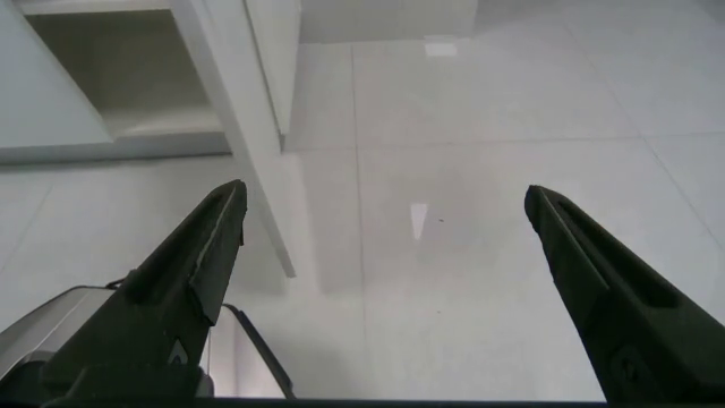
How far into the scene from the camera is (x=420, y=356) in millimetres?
698

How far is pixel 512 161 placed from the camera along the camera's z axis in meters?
0.978

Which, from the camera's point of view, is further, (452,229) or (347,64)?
(347,64)

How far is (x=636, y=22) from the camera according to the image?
1351 mm

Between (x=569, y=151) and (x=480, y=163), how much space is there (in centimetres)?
25.1

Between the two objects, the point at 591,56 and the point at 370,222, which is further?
the point at 591,56

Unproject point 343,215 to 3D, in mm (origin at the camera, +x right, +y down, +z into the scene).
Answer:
(-43, 28, 885)

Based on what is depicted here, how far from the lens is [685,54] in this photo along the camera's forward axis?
123.8 cm

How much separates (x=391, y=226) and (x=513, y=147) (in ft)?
1.389

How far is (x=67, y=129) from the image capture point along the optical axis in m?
0.851

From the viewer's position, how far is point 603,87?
3.756 feet

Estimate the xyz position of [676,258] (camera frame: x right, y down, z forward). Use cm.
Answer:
(69.8, 12.1, 81.7)

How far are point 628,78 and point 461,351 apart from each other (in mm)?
1052

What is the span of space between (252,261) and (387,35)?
954 millimetres

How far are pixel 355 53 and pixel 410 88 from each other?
0.837ft

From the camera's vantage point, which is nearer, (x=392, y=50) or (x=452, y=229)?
(x=452, y=229)

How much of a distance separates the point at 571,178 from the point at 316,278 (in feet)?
2.259

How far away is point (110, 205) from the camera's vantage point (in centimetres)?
90.3

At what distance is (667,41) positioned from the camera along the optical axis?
1.281 metres

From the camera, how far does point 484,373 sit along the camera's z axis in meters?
0.682

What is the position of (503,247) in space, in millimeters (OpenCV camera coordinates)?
(318, 97, 834)
